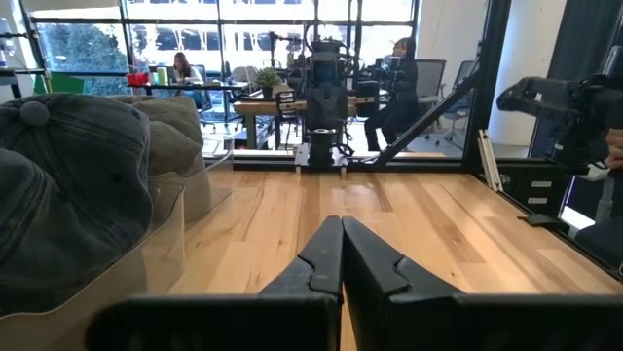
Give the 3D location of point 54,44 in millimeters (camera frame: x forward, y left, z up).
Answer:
(4404, 3654, 1892)

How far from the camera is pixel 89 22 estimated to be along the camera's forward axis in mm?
4328

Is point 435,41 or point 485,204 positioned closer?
point 485,204

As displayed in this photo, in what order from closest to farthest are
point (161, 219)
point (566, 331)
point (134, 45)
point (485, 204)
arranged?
1. point (566, 331)
2. point (161, 219)
3. point (485, 204)
4. point (134, 45)

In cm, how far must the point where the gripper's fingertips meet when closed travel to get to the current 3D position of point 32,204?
20.9

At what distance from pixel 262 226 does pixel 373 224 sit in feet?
0.599

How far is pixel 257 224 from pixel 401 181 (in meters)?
0.356

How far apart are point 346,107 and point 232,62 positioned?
4338mm

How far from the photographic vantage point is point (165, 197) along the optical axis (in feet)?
1.291

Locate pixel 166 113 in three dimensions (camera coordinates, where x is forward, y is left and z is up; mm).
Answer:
(481, 225, 99)

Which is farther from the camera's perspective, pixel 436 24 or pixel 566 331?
pixel 436 24

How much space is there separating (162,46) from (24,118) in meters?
4.947

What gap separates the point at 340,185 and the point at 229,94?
4380mm

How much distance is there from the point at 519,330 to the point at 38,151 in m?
0.298

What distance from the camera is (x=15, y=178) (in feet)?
0.625

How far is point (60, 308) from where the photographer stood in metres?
0.219

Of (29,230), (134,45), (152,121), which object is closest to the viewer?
(29,230)

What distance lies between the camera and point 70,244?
0.734ft

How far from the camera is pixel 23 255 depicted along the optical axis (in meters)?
0.195

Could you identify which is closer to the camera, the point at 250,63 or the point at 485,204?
the point at 485,204

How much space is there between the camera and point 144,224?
29.0 cm

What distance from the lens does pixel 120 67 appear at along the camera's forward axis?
4.472 m

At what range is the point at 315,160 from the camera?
30.16 inches

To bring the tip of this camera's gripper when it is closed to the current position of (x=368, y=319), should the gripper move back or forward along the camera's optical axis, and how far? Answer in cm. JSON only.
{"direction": "back", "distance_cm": 3.7}

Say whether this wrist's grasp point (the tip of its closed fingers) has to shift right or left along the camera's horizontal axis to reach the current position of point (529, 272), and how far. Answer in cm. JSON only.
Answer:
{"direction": "right", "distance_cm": 27.1}

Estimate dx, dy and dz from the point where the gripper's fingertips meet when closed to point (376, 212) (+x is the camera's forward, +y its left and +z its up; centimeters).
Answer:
(45.7, -10.2, -4.1)

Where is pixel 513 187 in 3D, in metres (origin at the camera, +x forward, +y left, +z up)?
(0.777, -0.496, -0.023)
